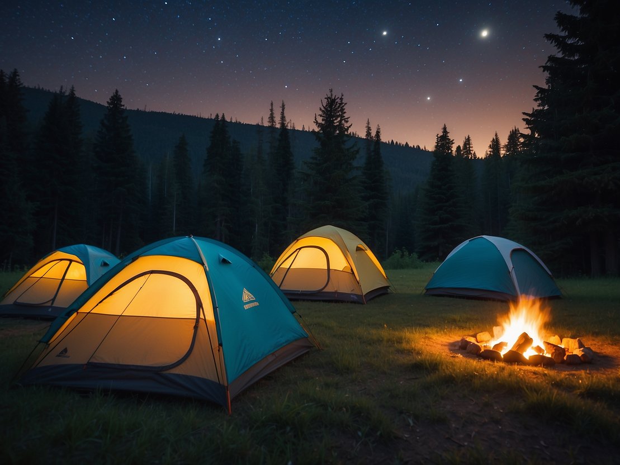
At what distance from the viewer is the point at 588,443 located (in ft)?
8.65

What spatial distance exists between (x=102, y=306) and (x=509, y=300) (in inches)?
363

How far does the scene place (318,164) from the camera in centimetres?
2290

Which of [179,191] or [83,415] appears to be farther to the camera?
[179,191]

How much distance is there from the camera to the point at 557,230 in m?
15.1

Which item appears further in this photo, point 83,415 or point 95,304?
point 95,304

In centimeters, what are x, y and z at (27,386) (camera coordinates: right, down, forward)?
(-317, 174, 375)

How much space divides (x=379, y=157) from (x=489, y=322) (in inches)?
1106

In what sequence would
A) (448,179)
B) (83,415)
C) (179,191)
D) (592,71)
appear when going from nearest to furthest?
(83,415) → (592,71) → (448,179) → (179,191)

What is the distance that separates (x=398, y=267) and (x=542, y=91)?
46.9 ft

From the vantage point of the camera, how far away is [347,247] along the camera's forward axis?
9.26 metres

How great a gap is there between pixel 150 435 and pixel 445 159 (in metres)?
31.7

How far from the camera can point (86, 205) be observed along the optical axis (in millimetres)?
38794

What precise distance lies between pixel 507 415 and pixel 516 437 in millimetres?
358

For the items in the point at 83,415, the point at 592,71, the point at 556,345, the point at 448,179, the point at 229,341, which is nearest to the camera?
the point at 83,415

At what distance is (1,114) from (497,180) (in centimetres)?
6178

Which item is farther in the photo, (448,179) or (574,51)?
(448,179)

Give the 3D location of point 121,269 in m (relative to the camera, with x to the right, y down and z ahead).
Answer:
(-2.45, 0.49, 4.31)

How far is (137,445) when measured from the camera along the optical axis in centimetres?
259

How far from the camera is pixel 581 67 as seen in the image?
14539 mm

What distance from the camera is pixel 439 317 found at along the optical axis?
24.0 feet

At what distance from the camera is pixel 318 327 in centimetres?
660

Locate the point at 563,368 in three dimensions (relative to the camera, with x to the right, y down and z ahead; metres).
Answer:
(3.38, 1.81, 4.16)
